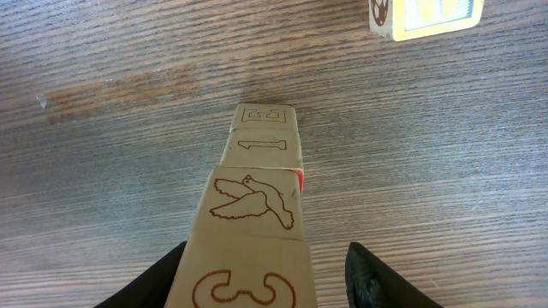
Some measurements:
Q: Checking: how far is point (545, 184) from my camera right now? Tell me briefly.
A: 16.8 centimeters or so.
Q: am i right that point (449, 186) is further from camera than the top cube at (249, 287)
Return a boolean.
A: True
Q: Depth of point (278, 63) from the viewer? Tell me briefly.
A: Approximately 13.6 centimeters.
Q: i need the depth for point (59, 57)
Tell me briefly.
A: About 13.7 centimeters.
